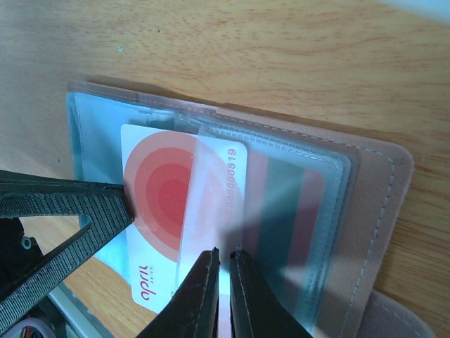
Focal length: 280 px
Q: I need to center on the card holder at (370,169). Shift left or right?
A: Right
